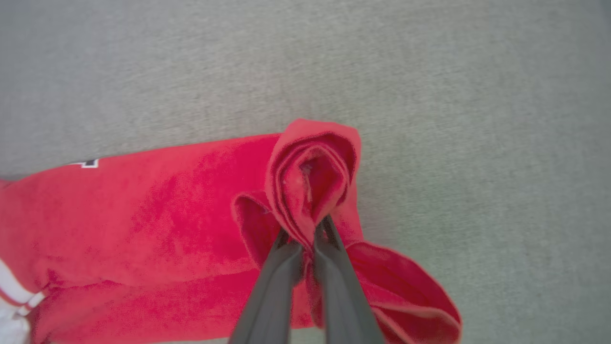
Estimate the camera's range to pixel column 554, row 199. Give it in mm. 136
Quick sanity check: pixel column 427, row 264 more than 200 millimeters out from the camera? no
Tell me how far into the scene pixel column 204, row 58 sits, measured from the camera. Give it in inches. 6.5
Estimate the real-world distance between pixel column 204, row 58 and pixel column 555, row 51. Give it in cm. 23.3
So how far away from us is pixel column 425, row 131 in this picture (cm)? 14.7
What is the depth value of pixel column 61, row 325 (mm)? 159
